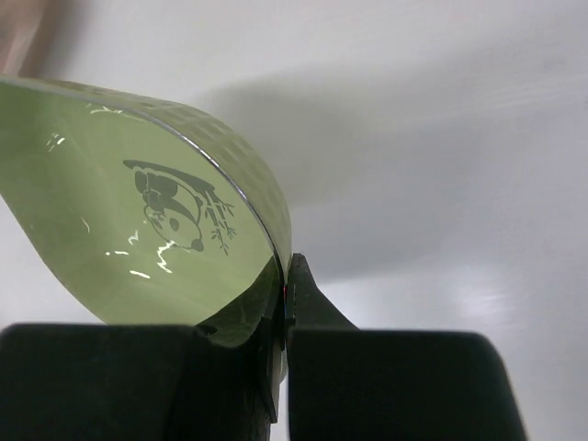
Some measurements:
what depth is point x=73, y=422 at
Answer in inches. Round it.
1

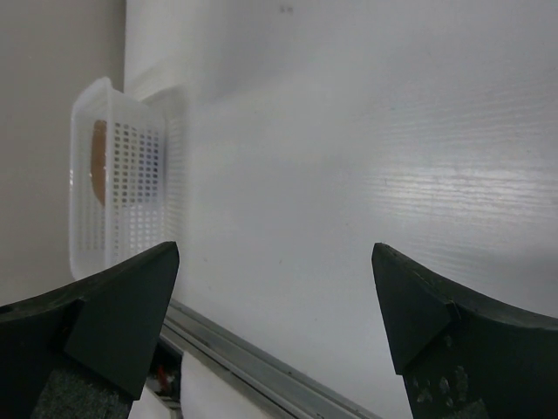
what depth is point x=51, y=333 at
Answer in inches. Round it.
3

